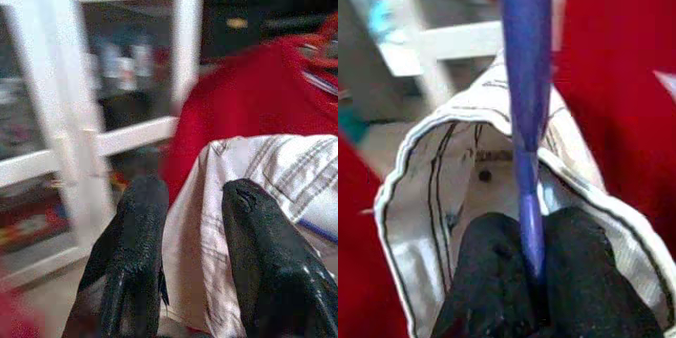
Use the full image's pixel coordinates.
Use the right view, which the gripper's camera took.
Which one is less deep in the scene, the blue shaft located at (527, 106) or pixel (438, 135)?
The blue shaft located at (527, 106) is the nearer one.
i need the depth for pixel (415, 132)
It's roughly 11.2 centimeters from the lens.
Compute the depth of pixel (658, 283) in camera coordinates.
Depth: 9.0 centimeters.
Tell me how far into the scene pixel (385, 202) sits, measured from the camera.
Roughly 12.5 centimeters from the viewpoint.
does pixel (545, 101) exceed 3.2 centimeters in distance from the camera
Yes.
